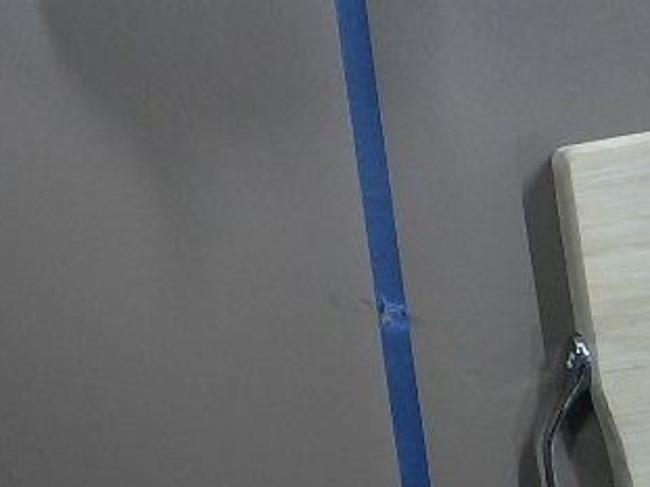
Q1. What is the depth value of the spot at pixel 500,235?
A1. I'd estimate 32.2 centimetres.

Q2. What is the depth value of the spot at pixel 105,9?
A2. I'd estimate 31.3 centimetres.

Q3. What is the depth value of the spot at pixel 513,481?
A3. I'd estimate 32.8 centimetres.

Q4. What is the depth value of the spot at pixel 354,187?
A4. I'd estimate 32.0 centimetres.

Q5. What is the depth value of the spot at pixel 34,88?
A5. I'd estimate 31.3 centimetres.

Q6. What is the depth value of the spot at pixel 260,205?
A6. I'd estimate 31.9 centimetres.

